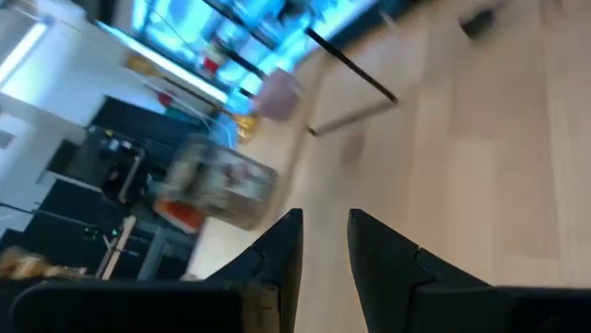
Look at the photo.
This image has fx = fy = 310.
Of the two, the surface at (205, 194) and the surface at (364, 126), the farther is the surface at (364, 126).
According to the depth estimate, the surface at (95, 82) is 4544 mm from the camera.
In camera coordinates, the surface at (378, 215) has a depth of 395 mm.
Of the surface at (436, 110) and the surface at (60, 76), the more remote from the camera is the surface at (60, 76).
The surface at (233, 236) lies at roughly 368 mm from the camera.
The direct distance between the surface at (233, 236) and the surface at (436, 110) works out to 303 mm.
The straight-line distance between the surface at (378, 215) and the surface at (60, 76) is 5353 mm.
